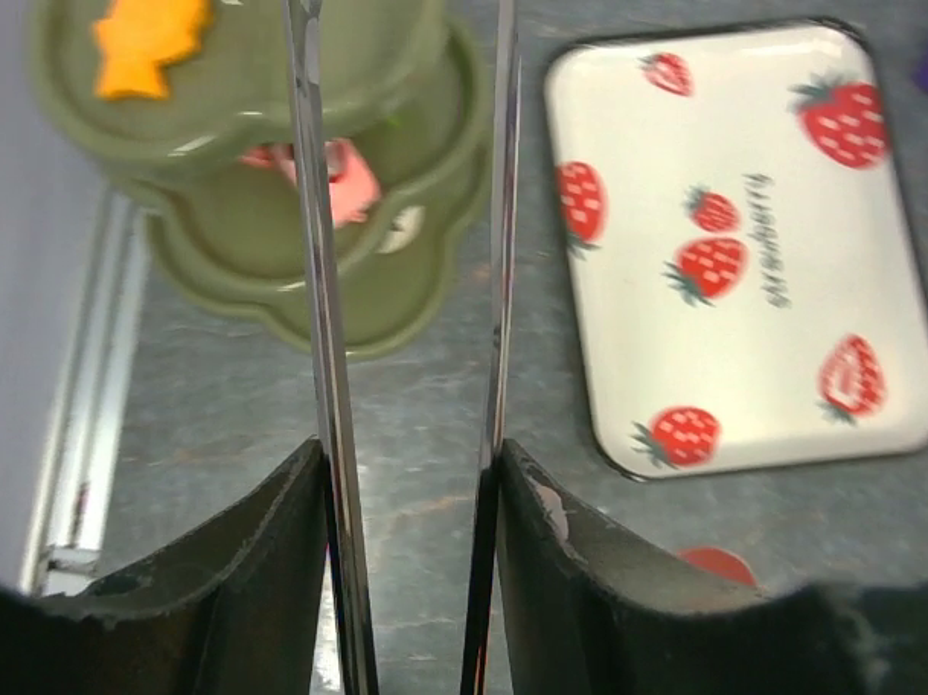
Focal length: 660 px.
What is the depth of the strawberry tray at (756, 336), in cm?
51.8
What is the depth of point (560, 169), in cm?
51.8
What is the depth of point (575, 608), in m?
0.068
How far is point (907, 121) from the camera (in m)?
0.525
